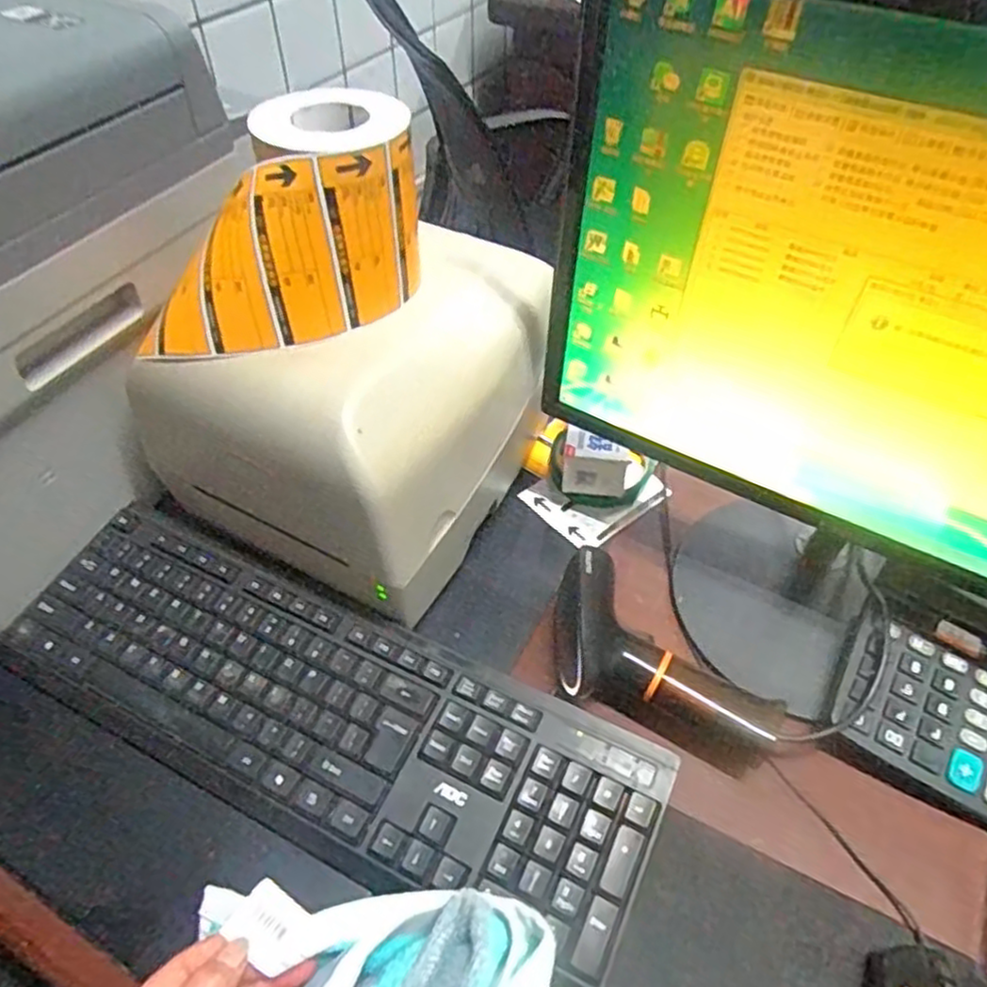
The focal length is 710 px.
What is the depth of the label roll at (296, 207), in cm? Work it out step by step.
Edges: (174, 287), (418, 287)
Actual size ≈ 13.4 cm
Size in pixels = 418 - 174 = 244 px
Depth = focal length · actual size / size in pixels = 710 · 13.4 / 244 = 39.0 cm
